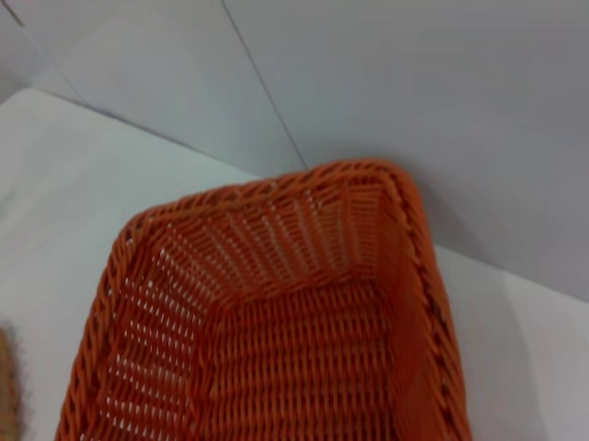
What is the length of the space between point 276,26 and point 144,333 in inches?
8.14

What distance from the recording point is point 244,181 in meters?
0.51

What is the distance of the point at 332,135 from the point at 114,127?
37.5 centimetres

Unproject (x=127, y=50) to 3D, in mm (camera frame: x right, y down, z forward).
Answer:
(-145, -143, 470)

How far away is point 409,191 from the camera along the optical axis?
31.0cm

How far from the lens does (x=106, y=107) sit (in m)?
0.64

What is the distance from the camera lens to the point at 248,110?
410 mm

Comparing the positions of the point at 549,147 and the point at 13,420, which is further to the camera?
the point at 13,420

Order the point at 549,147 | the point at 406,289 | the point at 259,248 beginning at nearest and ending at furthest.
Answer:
the point at 549,147 < the point at 406,289 < the point at 259,248

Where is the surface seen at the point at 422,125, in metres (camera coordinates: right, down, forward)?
(0.064, -0.051, 0.293)

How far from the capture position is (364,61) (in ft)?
0.92

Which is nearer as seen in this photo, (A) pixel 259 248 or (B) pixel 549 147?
(B) pixel 549 147

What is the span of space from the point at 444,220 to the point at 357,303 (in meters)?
0.08

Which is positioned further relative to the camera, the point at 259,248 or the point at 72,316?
the point at 72,316

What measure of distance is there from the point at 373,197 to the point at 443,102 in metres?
0.08

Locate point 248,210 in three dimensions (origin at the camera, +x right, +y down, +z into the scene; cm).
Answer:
(-3.4, -0.7, 35.3)

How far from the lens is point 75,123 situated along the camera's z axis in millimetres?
685

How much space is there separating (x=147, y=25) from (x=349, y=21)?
199 millimetres

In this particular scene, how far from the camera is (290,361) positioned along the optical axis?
0.37 meters

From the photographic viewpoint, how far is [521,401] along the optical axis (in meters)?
0.31

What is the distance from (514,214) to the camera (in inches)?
11.97

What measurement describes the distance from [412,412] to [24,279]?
0.40 meters

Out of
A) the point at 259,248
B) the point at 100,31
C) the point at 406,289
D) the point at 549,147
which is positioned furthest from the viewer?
the point at 100,31
